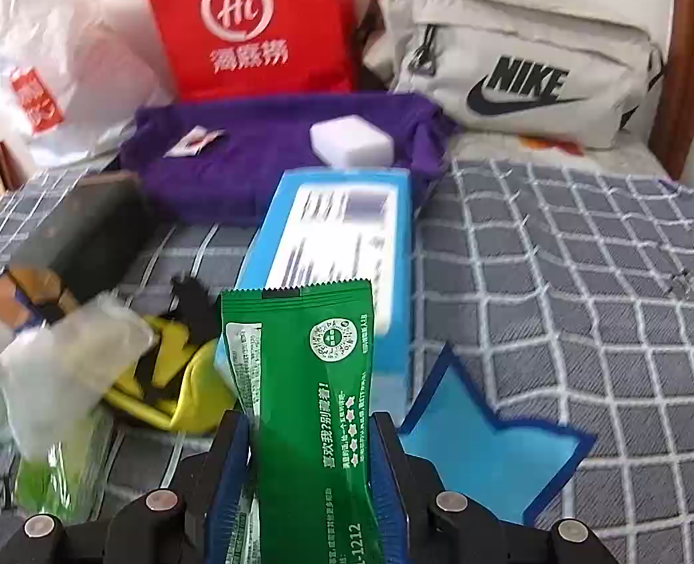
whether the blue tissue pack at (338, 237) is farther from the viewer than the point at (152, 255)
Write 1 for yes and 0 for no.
0
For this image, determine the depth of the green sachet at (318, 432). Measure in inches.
4.4 inches
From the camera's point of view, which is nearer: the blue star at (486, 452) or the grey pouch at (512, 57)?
the blue star
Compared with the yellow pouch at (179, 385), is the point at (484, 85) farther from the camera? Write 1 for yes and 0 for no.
1
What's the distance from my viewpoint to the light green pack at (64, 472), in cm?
16.7 centimetres
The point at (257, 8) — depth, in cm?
38.4 centimetres
